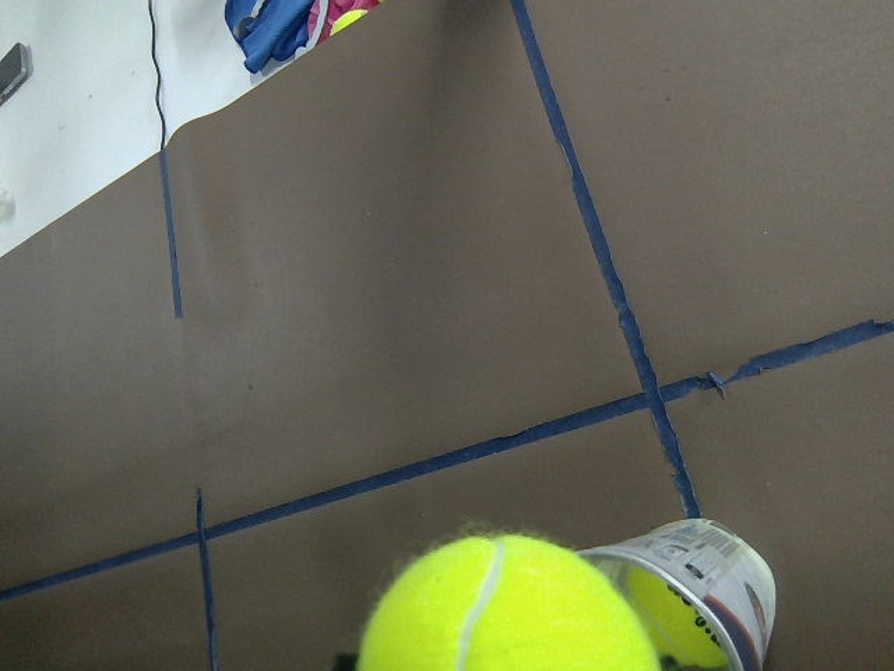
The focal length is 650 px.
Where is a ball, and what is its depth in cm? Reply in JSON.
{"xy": [500, 601], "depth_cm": 12.2}
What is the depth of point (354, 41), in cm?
57.8
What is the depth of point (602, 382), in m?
0.420
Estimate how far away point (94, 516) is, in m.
0.632
